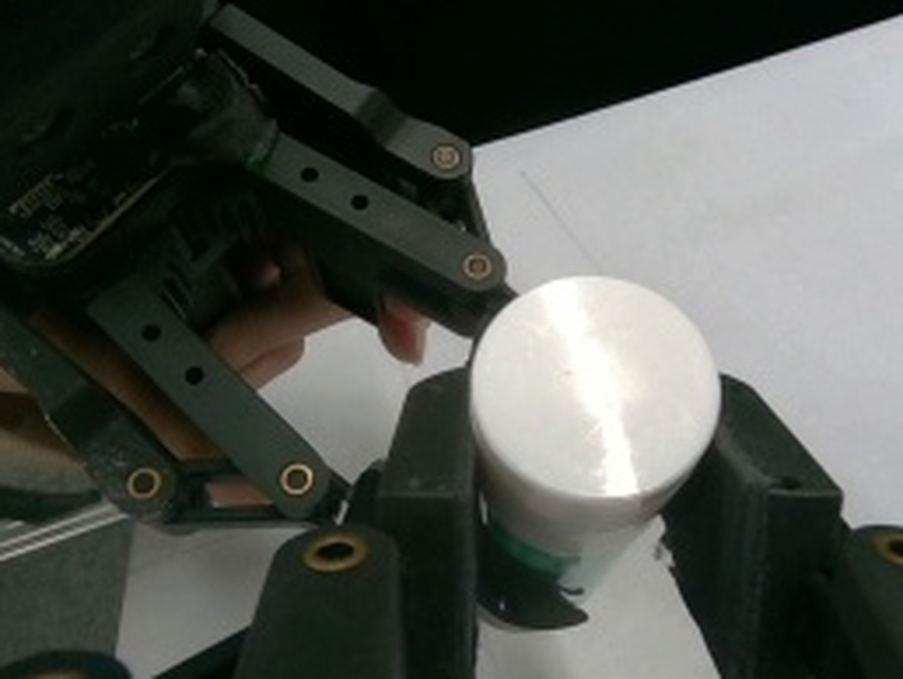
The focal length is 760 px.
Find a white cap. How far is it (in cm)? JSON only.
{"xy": [593, 365], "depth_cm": 8.9}
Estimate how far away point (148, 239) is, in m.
0.130
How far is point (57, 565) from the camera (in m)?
1.319
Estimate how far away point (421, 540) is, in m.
0.075
